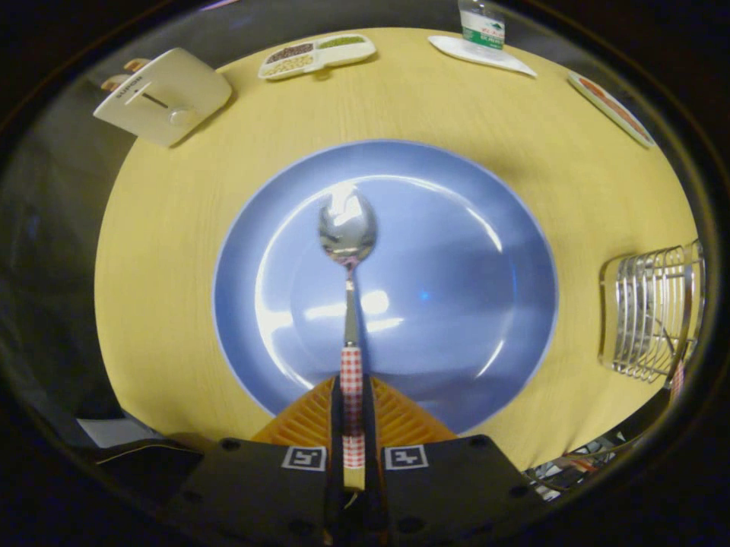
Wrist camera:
checking depth order, pixel (326, 273) or the yellow table at (168, 250) nearer the camera?
Answer: Pixel (326, 273).
Tell me if the blue plate at (472, 229) is beyond 9 inches from the camera. (Y/N)
Answer: N.
What's the z-distance of the spoon at (347, 229) from the camera?
Answer: 5.9 inches.
How far into the scene is pixel (448, 314), counting from the camera?
Answer: 5.5 inches.
Estimate the distance between the camera and pixel (451, 167).
Answer: 5.4 inches.
What distance is there between pixel (326, 273) and pixel (451, 167)?
Answer: 4.4 inches.
